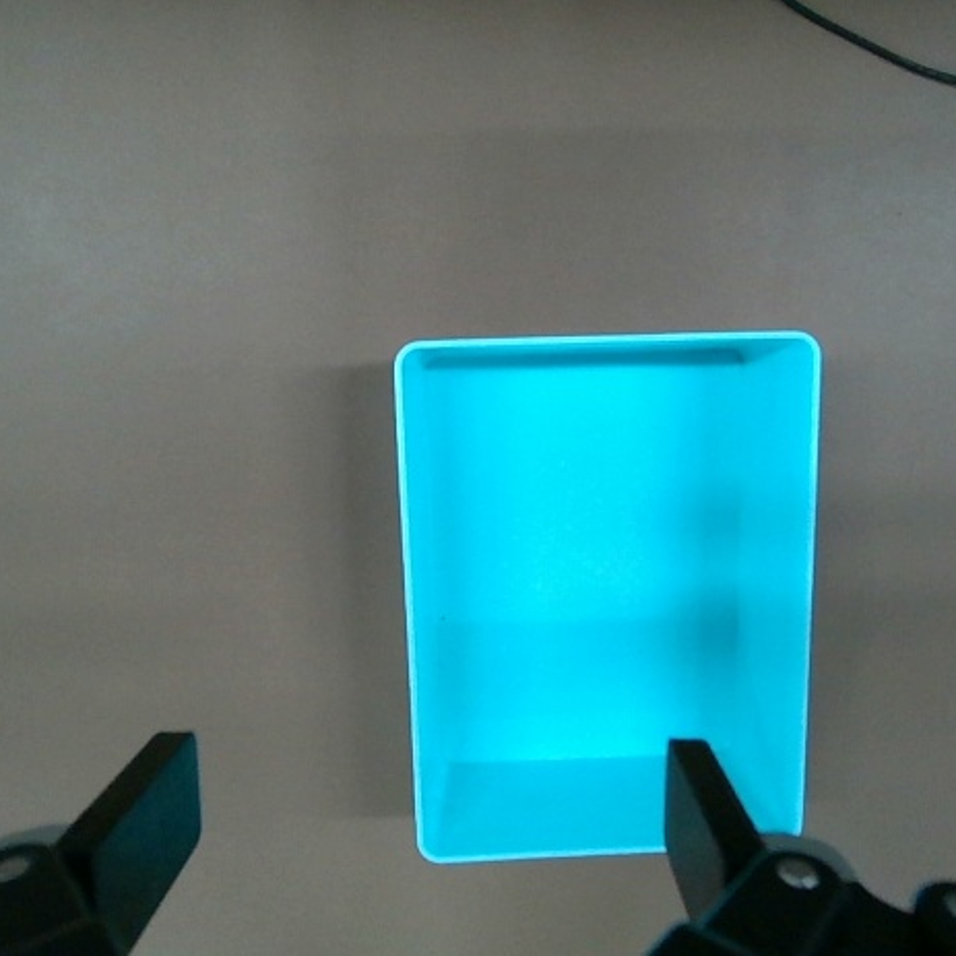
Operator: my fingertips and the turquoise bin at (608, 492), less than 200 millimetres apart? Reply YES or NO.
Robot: NO.
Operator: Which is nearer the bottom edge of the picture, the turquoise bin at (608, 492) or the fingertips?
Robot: The fingertips.
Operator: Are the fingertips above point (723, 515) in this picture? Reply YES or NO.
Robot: NO.
